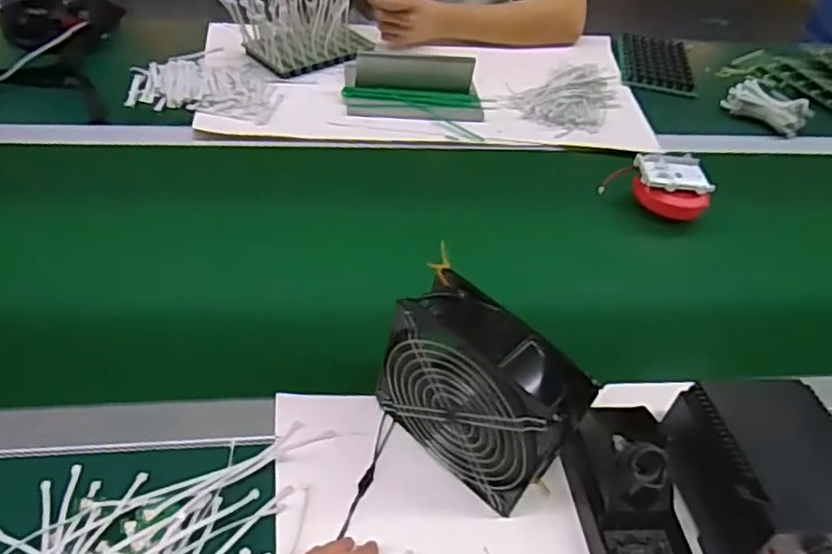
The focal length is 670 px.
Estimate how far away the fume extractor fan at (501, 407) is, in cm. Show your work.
Opposite edges: (395, 311), (560, 447)
True size ~ 17.1 cm
Size in the image = sqrt((560 - 395)**2 + (447 - 311)**2) = 214 px
Depth = focal length * true size / size in the image = 670 * 17.1 / 214 = 53.5 cm
